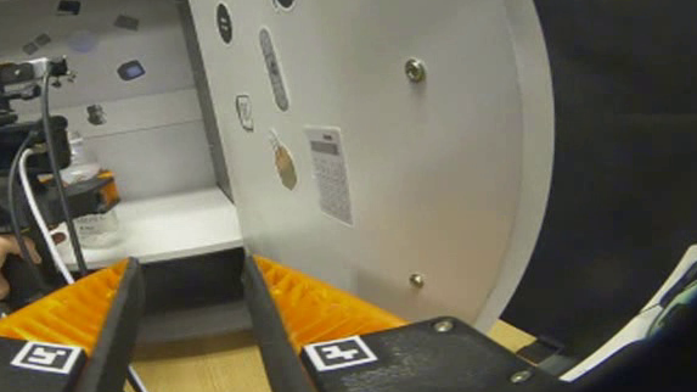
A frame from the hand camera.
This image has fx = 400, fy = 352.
closer to camera (the surface at (x=336, y=371) vs the open cabinet door seen at (x=367, y=67)) = The surface at (x=336, y=371)
the surface at (x=421, y=307) range from camera = 174 millimeters
the surface at (x=376, y=32) depth = 135 millimeters
the surface at (x=316, y=308) z distance from camera = 125 millimeters
the surface at (x=376, y=32) ↔ the open cabinet door seen at (x=367, y=67) distance = 19 millimeters
the surface at (x=194, y=106) z-depth = 775 millimeters
